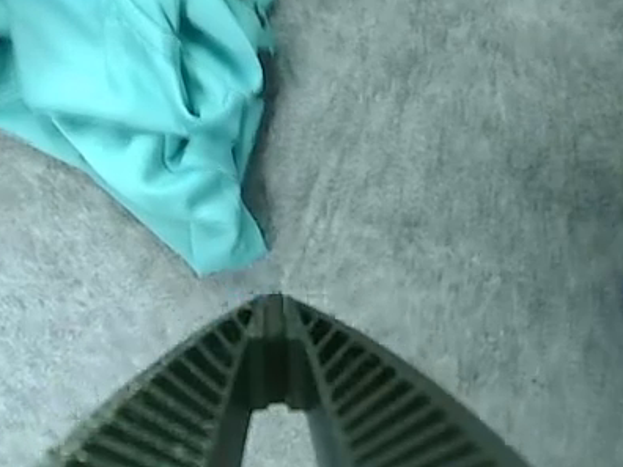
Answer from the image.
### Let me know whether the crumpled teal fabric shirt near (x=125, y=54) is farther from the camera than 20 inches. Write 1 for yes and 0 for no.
0

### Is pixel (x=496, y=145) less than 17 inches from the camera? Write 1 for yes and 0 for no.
1

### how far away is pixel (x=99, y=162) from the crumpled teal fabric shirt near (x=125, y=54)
1.6 inches.

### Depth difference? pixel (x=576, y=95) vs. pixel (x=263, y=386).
6.2 inches.

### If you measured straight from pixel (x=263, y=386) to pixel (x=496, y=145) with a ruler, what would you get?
7.4 inches.

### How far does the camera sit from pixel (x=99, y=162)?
10.3 inches.

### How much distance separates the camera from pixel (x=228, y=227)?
10.3 inches.

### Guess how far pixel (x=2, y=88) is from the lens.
11.2 inches.

